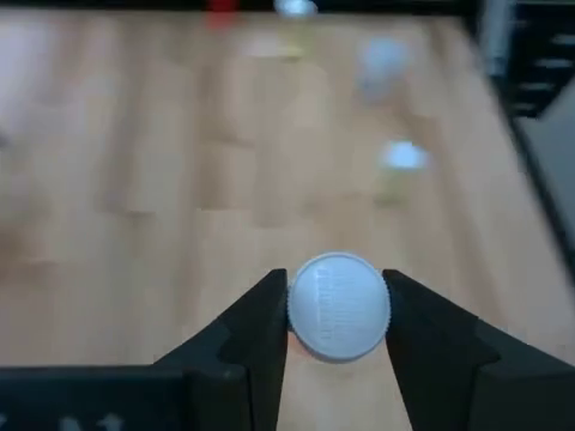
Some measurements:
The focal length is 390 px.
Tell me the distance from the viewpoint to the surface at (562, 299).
31.6 centimetres
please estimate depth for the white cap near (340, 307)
9.0 centimetres
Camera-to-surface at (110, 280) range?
31.0 centimetres
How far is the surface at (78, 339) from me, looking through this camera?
28.8 centimetres
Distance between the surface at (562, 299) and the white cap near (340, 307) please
31.9 centimetres
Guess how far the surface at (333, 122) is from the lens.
39.7 centimetres
